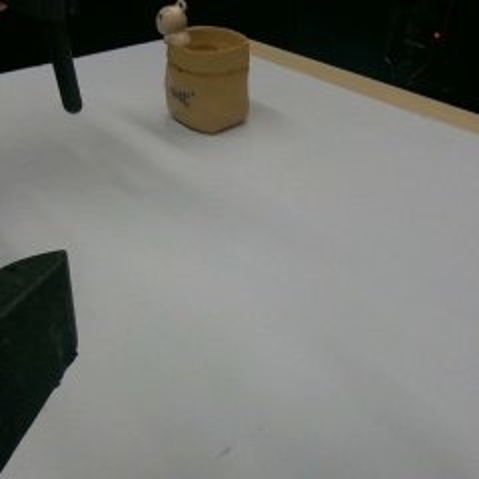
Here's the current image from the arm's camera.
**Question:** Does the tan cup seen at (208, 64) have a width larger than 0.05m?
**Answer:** Yes

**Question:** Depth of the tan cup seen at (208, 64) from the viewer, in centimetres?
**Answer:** It's 36.9cm away.

